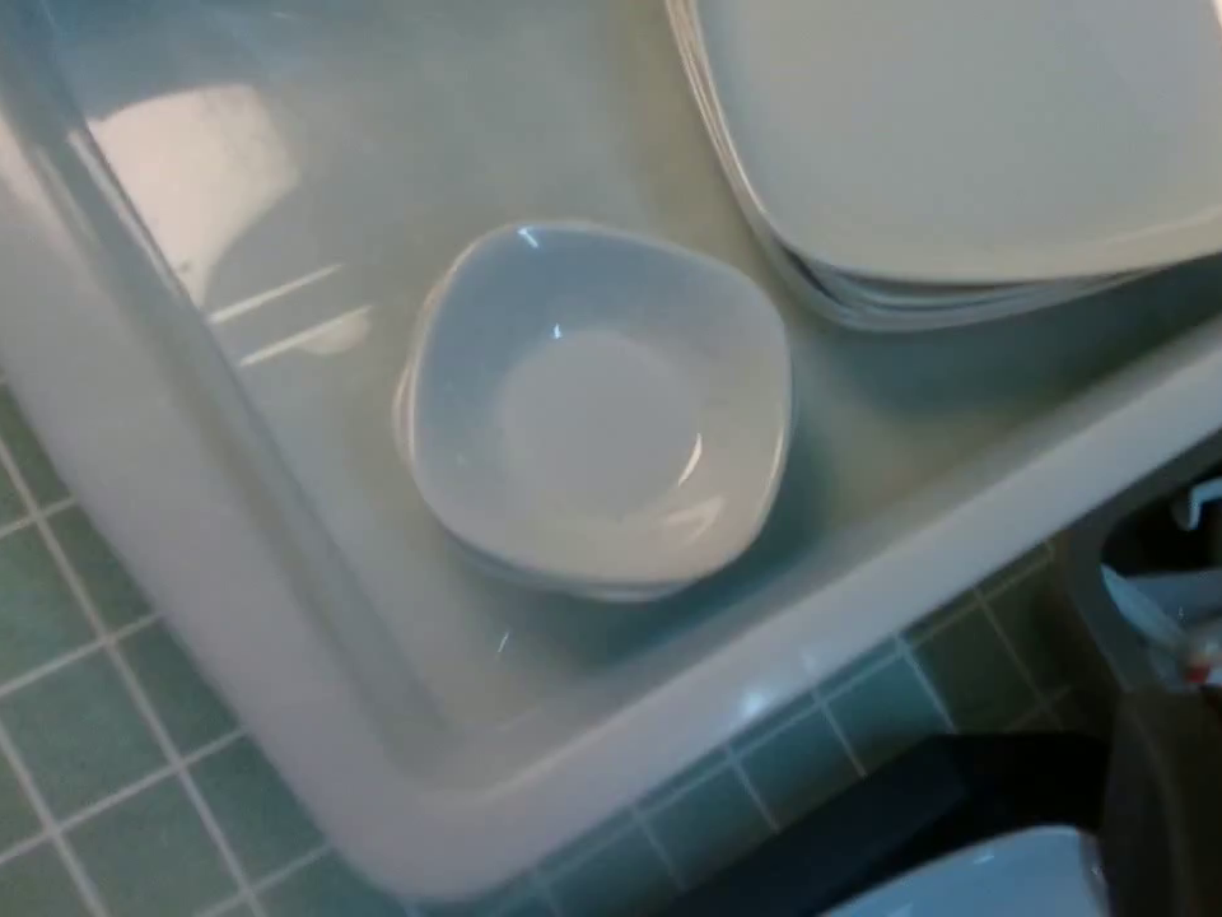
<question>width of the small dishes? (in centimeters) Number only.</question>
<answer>13.1</answer>
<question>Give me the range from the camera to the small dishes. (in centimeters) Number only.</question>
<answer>42.0</answer>
